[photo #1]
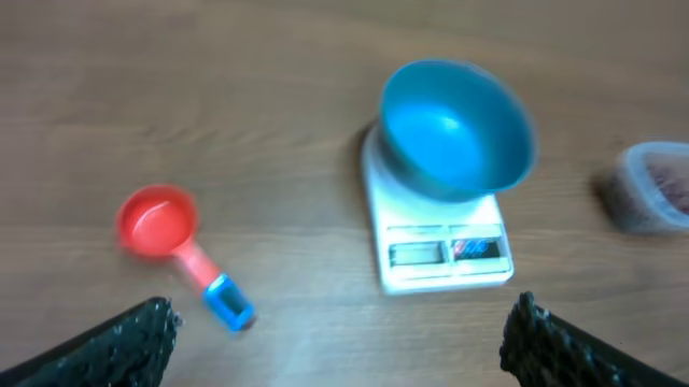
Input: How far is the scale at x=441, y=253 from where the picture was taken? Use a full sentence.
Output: The scale at x=441, y=253 appears at a camera distance of 37.3cm.
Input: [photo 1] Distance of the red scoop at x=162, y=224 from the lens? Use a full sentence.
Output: The red scoop at x=162, y=224 is at a depth of 32.4cm.
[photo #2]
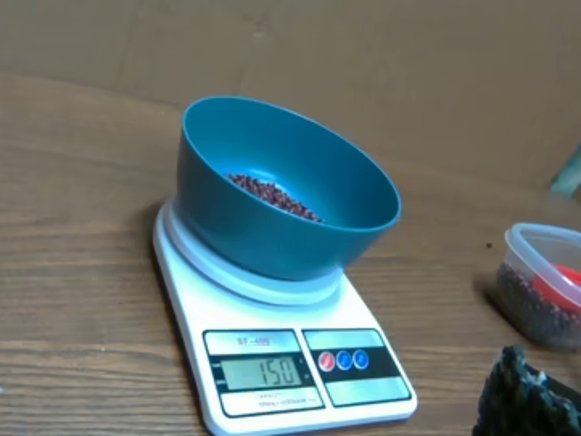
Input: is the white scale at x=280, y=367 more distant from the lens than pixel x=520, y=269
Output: No
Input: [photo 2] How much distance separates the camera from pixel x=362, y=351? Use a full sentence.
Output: The depth of pixel x=362, y=351 is 36.6cm.
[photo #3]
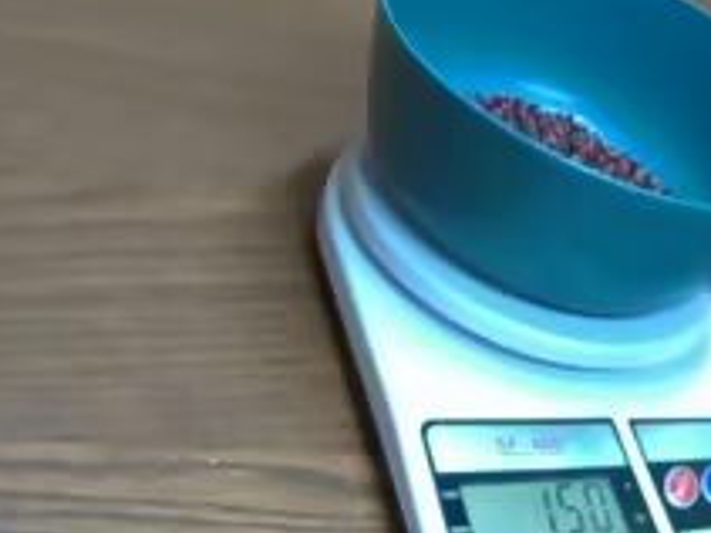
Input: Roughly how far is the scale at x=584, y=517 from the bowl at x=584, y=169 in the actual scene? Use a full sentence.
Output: The straight-line distance between the scale at x=584, y=517 and the bowl at x=584, y=169 is 10.1cm.
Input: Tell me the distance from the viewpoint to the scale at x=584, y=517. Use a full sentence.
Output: The scale at x=584, y=517 has a depth from the camera of 31.7cm.
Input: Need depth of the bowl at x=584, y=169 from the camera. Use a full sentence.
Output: The camera is separated from the bowl at x=584, y=169 by 29.3cm.
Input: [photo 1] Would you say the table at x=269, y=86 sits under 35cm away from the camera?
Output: No
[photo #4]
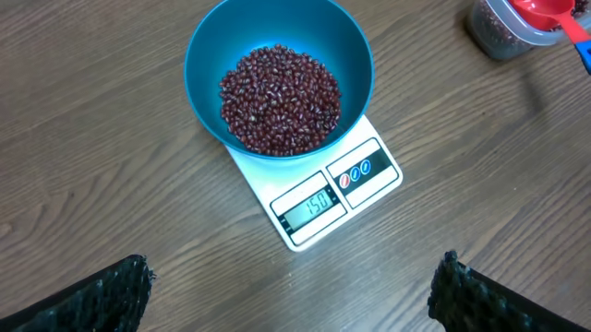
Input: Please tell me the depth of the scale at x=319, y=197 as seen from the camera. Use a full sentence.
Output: The camera is separated from the scale at x=319, y=197 by 32.7cm.
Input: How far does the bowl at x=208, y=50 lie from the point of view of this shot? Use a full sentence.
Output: The depth of the bowl at x=208, y=50 is 28.6cm.
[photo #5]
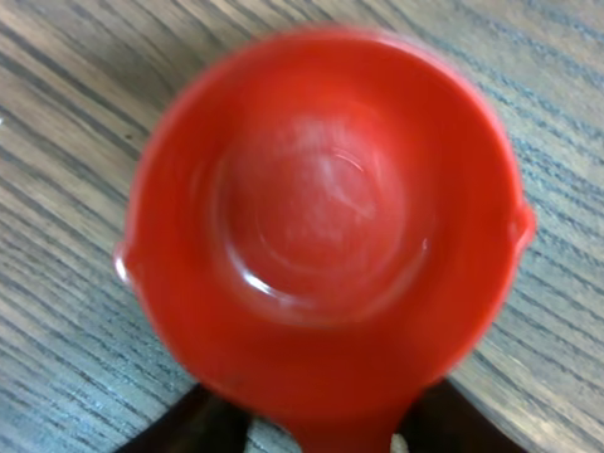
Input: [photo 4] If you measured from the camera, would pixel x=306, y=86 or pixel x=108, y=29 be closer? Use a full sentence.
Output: Between pixel x=306, y=86 and pixel x=108, y=29, the one that comes first in depth is pixel x=306, y=86.
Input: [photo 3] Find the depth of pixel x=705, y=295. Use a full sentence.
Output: From the lens, pixel x=705, y=295 is about 34.7cm away.
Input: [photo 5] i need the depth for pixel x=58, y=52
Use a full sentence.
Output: Pixel x=58, y=52 sits 9.3cm from the camera.
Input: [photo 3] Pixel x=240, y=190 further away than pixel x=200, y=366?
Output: Yes
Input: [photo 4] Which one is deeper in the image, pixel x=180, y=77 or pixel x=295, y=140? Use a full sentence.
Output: Of pixel x=295, y=140 and pixel x=180, y=77, the one sitting further away is pixel x=180, y=77.
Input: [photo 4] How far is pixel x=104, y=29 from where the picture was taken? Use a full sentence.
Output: Relative to the camera, pixel x=104, y=29 sits at a depth of 37.6cm.
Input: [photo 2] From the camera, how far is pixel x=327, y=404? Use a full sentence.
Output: In camera coordinates, pixel x=327, y=404 has a depth of 31.8cm.
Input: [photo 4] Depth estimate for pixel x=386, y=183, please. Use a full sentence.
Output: The distance between the lens and pixel x=386, y=183 is 33.6cm.
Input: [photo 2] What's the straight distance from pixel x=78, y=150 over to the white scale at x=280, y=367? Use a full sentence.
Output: Pixel x=78, y=150 and the white scale at x=280, y=367 are 27.2cm apart.
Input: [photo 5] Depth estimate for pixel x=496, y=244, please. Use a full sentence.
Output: Pixel x=496, y=244 has a depth from the camera of 7.8cm.
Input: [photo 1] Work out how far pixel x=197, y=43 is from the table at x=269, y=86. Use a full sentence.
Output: Measured in 3D, the distance from pixel x=197, y=43 to the table at x=269, y=86 is 11.3cm.
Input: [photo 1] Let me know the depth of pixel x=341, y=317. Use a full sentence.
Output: Looking through the camera, pixel x=341, y=317 is about 33.4cm away.
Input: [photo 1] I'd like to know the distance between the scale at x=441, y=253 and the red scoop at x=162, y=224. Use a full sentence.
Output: As the crow flies, the scale at x=441, y=253 to the red scoop at x=162, y=224 is 28.0cm.
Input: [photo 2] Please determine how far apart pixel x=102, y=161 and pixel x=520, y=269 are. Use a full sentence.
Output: A string stretched from pixel x=102, y=161 to pixel x=520, y=269 would measure 40.3cm.
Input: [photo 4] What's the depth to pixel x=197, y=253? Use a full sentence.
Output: Relative to the camera, pixel x=197, y=253 sits at a depth of 32.5cm.
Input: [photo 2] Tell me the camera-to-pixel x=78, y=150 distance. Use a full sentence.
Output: The range from the camera to pixel x=78, y=150 is 45.3cm.
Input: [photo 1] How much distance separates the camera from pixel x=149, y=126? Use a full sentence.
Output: The depth of pixel x=149, y=126 is 38.1cm.
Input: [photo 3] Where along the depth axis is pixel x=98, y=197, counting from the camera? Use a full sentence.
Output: Pixel x=98, y=197 appears at a camera distance of 38.9cm.
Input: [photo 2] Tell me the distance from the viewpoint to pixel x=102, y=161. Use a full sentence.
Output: The distance from the camera to pixel x=102, y=161 is 45.5cm.
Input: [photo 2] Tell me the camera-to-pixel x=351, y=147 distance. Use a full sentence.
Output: In camera coordinates, pixel x=351, y=147 has a depth of 43.7cm.
